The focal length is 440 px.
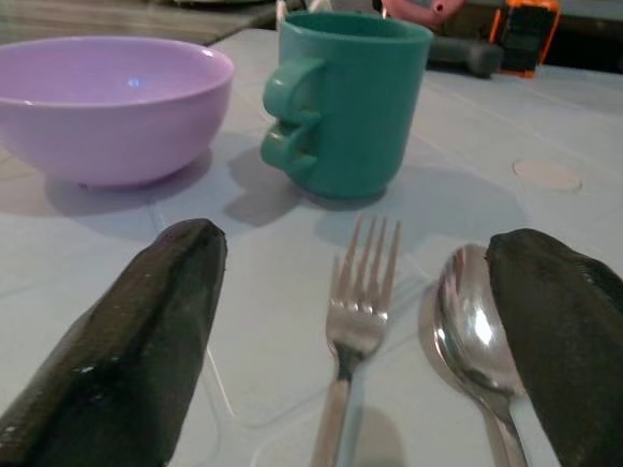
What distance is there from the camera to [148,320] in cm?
6.3

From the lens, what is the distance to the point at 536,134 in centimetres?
38.0

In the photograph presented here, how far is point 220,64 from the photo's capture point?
269mm

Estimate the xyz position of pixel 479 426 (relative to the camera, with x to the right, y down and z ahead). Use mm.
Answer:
(58, 67, 151)

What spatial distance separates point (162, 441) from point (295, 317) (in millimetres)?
117

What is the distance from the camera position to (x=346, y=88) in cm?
20.7

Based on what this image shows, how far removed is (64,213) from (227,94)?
0.110 m

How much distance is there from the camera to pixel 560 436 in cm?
7.4

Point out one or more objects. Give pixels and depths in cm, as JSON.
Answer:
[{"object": "spoon", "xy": [471, 315], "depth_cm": 16.8}, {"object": "fork", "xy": [358, 295], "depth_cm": 19.2}]

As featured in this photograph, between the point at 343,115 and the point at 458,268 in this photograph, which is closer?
the point at 458,268

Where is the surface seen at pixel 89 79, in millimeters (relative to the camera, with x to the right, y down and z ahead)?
(-152, -105, 292)

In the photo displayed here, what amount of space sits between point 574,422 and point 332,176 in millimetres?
181

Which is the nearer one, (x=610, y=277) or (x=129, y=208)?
(x=610, y=277)

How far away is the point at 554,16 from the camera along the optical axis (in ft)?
1.651

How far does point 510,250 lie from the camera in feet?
0.306

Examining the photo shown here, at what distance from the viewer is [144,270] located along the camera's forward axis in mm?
73

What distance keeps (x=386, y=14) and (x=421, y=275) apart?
484mm

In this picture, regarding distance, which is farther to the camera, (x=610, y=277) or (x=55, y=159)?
(x=55, y=159)
